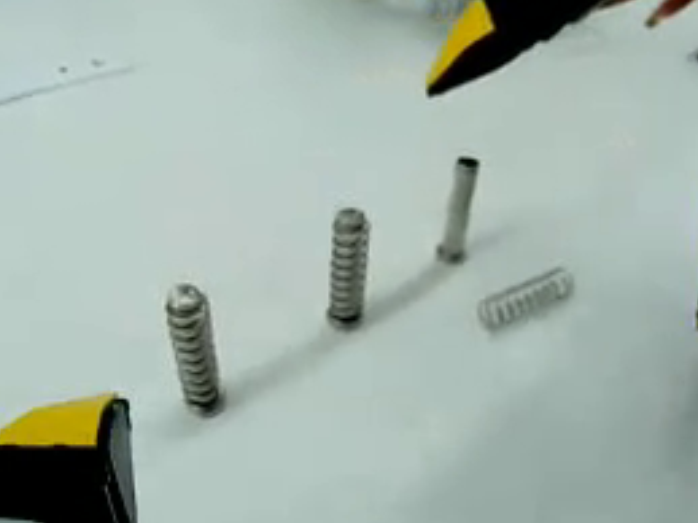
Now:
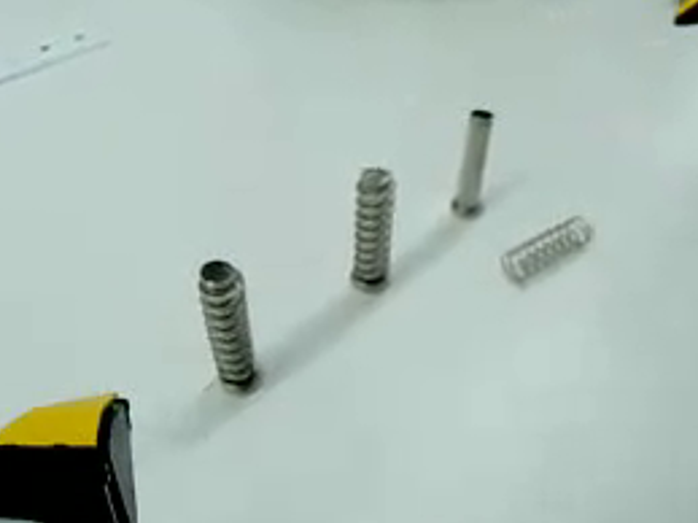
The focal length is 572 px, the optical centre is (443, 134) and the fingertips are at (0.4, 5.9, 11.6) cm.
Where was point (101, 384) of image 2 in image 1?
[96, 387]
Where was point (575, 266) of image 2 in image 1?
[554, 317]
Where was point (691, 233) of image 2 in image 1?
[679, 289]
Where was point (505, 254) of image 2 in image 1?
[482, 301]
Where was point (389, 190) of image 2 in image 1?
[363, 230]
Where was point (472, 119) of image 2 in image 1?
[459, 167]
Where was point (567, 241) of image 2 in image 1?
[547, 292]
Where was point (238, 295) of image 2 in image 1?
[203, 317]
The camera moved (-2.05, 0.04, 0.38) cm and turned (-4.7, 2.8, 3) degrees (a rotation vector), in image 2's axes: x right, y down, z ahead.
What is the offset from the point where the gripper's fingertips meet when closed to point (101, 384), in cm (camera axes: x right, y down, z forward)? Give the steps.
Match in image 1: (96, 387)
Lens distortion: too large to triangulate
Depth ~ 17.9 cm
Right of the camera ~ -13.4 cm
Down from the camera ~ 9.8 cm
From the fingertips = (right, down, depth) - fingertips = (-13.4, 9.8, 17.9) - (0.4, 5.9, 11.6) = (-13.8, 3.9, 6.3) cm
Is that point where the fingertips would close? no
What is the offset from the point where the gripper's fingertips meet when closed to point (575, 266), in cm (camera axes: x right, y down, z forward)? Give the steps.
Match in image 1: (554, 317)
Lens distortion: small
Corrected for the turn = (554, 317) rotated by (4.7, -2.8, -3) degrees = (531, 260)
Parallax in x = 531 - 575 = -44 px
Pixels from centre = 531 - 443 = 88 px
Depth = (focal length * move right - pixels from centre * move ahead) / parallax = (572 * (-2.05) - 88 * 0.38) / (-44) = (-1172.6 - 33.44) / (-44) = -1206.04 / (-44) = 27.4 cm
Right of the camera ~ 6.6 cm
Down from the camera ~ 6.6 cm
From the fingertips = (right, down, depth) - fingertips = (6.6, 6.6, 27.4) - (0.4, 5.9, 11.6) = (6.2, 0.7, 15.8) cm
Is that point where the fingertips would close? no
